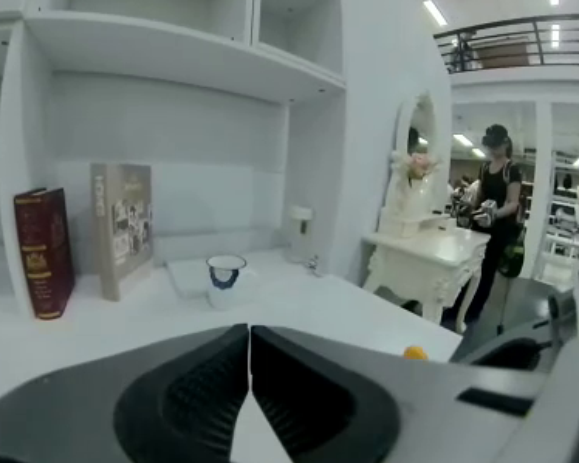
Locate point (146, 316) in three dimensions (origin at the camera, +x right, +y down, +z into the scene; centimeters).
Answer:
(-26.0, 16.5, 37.5)

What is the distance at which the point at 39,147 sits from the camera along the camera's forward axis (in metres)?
0.299

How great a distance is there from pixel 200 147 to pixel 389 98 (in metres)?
1.060

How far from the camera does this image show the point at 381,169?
119.7 cm

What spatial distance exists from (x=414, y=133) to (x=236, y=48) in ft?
4.480

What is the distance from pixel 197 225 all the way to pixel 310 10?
774 mm

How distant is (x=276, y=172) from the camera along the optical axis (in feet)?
2.581

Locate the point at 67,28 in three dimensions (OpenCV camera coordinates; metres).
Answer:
(-0.348, -0.331, 0.191)

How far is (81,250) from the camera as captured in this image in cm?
45.1

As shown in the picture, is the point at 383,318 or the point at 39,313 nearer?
the point at 39,313

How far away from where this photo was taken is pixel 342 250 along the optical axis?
3.708 feet

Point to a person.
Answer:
[496,195]

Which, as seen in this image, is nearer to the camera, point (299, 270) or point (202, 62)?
point (202, 62)

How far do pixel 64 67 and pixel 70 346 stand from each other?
1.926 ft

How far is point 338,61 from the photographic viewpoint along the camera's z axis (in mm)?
541

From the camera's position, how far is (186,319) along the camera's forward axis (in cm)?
39.3

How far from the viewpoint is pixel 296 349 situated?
0.090 meters

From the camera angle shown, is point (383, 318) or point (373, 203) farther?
point (373, 203)
